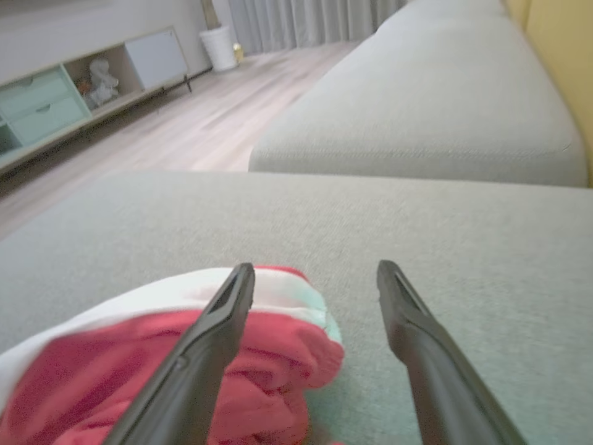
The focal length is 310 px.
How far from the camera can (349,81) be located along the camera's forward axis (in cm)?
70.4

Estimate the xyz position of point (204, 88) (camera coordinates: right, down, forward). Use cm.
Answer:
(-81.9, -119.4, 285.6)

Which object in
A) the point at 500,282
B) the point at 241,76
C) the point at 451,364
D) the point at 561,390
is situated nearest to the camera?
the point at 451,364

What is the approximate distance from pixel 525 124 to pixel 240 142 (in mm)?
1366

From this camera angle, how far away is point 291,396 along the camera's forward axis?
117 millimetres

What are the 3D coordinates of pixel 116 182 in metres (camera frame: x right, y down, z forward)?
(-0.294, -0.064, 0.514)

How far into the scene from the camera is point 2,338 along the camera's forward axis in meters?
0.262

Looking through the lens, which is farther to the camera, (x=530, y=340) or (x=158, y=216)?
(x=158, y=216)

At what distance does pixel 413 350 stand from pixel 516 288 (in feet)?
0.519

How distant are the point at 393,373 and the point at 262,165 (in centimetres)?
48.8

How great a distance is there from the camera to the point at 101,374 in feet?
0.317

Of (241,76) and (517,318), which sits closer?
(517,318)

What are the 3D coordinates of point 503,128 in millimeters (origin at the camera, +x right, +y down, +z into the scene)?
(301, -137, 435)

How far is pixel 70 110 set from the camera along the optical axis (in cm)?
197.9

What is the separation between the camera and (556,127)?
1.410ft

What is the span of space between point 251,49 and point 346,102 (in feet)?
12.746

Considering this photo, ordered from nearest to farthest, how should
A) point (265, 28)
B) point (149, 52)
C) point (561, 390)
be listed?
point (561, 390), point (149, 52), point (265, 28)

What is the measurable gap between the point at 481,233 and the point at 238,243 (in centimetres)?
20.9

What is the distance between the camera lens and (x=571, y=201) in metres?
0.252

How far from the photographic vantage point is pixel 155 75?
8.166 ft

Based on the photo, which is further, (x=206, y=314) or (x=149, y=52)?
(x=149, y=52)

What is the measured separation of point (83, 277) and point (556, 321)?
0.388 metres

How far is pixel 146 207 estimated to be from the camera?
40.2cm
